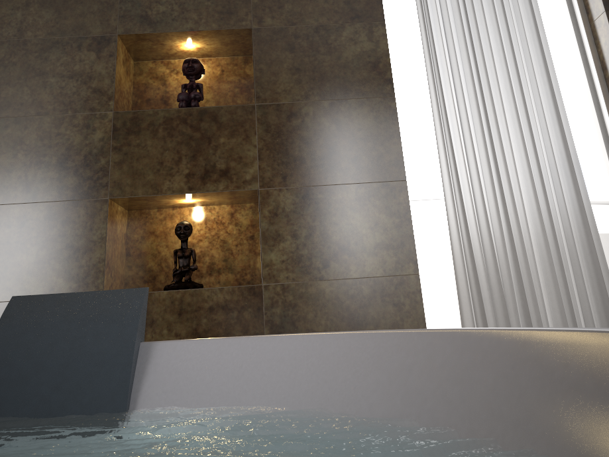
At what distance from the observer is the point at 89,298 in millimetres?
1447

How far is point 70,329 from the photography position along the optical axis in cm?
138

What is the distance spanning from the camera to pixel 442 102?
7.54 feet

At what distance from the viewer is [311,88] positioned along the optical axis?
235cm

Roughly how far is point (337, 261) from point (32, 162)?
126 cm

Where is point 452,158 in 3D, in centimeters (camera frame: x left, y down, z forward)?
(-58, -27, 226)

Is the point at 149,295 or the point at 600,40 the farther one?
the point at 600,40

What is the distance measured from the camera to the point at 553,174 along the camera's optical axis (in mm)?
2281

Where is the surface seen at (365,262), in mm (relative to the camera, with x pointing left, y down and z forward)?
(-230, 121, 2260)

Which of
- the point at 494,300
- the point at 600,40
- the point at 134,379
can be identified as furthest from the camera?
the point at 600,40

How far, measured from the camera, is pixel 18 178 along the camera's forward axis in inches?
88.9

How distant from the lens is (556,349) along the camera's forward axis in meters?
0.76

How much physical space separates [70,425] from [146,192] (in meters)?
1.25

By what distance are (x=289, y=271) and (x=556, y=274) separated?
992mm

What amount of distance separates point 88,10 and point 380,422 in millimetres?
2148

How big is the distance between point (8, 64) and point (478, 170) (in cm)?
199

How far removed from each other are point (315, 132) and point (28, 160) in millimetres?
1155

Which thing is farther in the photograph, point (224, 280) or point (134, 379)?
point (224, 280)

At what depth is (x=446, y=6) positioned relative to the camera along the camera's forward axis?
2.36 meters

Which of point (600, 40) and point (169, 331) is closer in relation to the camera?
point (169, 331)

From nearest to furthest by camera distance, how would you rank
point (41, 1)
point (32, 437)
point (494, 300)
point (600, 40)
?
point (32, 437), point (494, 300), point (41, 1), point (600, 40)

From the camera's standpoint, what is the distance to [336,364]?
1.14 metres

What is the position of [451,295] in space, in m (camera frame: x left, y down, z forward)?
(-1.15, 0.50, 4.73)
